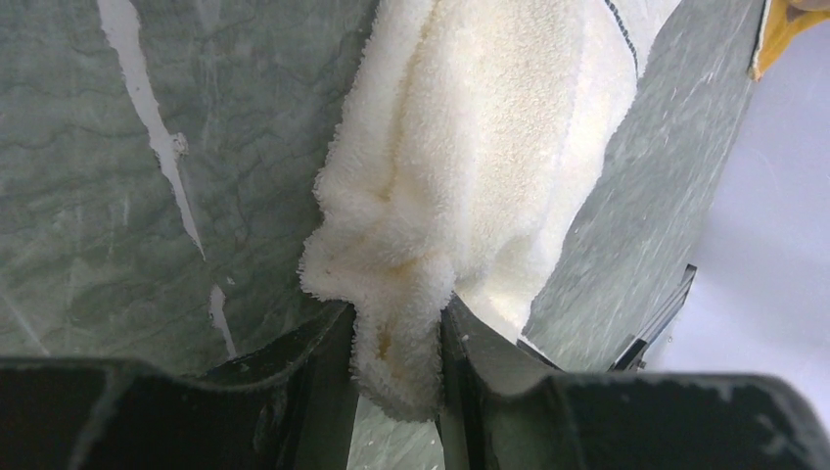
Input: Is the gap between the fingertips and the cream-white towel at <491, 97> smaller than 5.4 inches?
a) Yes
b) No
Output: a)
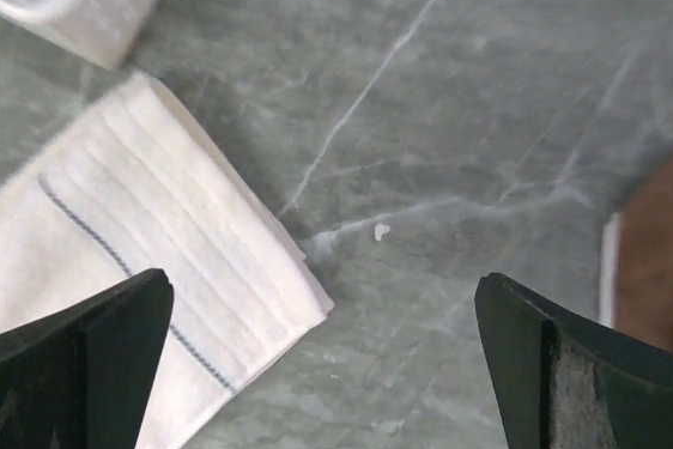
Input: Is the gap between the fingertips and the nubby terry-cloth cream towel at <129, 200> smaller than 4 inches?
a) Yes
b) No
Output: b)
